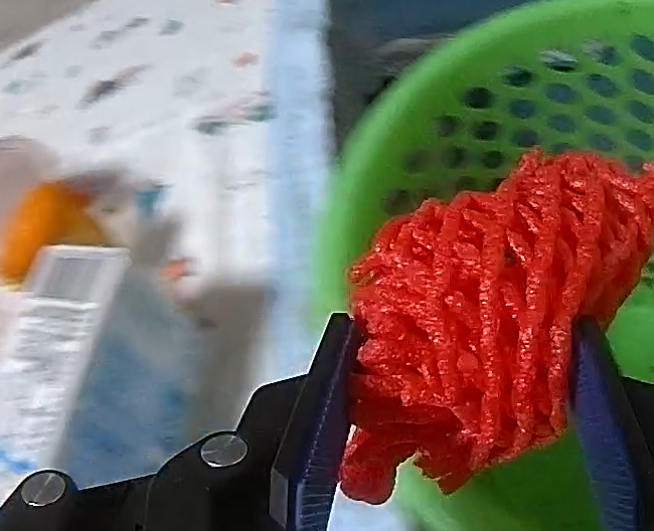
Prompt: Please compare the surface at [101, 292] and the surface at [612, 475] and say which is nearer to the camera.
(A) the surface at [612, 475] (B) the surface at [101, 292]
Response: A

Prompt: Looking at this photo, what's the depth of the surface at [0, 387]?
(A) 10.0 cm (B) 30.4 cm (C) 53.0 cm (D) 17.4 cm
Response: D

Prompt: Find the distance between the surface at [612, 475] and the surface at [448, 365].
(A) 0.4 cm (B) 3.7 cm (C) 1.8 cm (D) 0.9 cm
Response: B

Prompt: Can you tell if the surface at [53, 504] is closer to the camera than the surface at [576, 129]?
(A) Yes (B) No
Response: A

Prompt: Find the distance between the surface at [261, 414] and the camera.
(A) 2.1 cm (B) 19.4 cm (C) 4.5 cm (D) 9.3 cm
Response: D

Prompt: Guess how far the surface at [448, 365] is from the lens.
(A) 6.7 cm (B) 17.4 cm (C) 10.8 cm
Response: C

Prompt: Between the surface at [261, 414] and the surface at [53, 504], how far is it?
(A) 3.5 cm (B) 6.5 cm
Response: A

